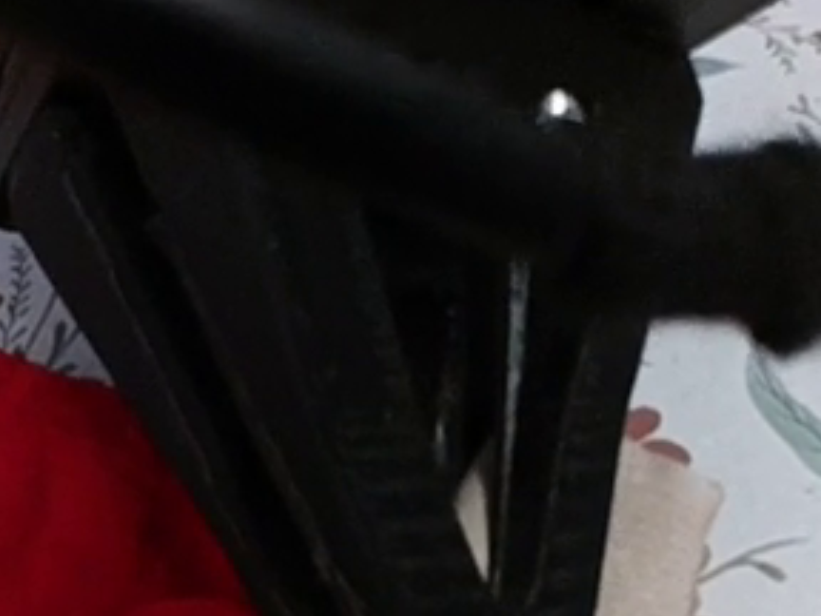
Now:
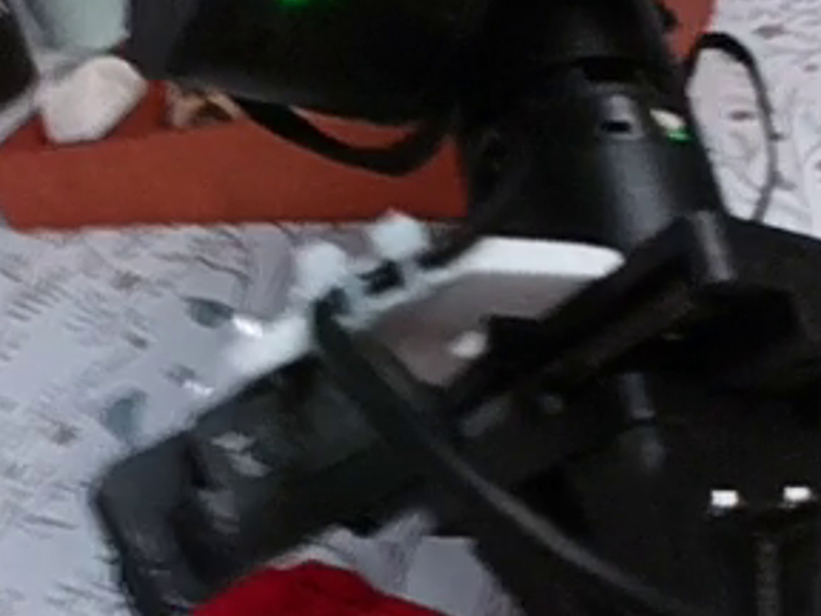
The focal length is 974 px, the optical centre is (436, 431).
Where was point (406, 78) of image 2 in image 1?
moved
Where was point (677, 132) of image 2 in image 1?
moved
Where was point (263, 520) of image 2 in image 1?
moved
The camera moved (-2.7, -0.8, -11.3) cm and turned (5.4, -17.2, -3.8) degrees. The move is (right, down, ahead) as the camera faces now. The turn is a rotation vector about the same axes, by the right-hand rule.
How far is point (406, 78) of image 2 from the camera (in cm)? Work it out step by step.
In image 1: it moved, so can't triangulate
Depth by eye: about 18.3 cm
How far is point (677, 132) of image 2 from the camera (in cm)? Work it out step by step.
In image 1: it moved, so can't triangulate
Depth by eye: about 19.0 cm
